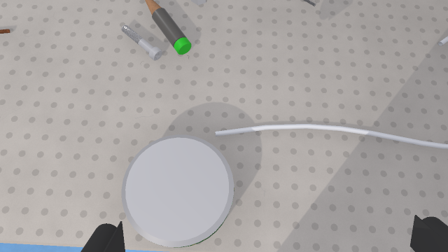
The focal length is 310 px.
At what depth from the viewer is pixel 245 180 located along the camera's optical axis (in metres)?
0.271

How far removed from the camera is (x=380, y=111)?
0.980ft

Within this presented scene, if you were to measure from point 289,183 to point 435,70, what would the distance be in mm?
196

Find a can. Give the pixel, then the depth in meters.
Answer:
[178, 191], 0.231 meters

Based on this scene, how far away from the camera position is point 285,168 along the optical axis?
27.6cm

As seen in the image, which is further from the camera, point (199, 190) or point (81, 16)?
point (81, 16)

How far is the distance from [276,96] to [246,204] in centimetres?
10.6

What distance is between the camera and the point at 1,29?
1.023 feet

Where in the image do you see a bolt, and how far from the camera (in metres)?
[143,42], 0.307 metres

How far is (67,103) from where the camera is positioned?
292mm

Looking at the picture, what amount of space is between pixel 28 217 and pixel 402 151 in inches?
12.91

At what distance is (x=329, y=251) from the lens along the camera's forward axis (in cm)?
25.2

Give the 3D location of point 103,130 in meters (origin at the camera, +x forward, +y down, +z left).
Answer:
(0.283, 0.004, 0.109)

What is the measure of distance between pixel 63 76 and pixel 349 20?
30.1 cm

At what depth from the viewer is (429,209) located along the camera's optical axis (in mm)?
267

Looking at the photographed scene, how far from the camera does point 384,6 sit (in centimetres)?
34.6

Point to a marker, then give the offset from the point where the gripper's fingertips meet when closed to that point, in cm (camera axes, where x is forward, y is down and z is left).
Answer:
(169, 28), offset (19.4, -13.5, 7.0)

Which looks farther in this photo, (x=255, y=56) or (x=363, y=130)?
(x=255, y=56)

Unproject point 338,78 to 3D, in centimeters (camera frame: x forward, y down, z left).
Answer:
(31.0, -4.7, -11.4)
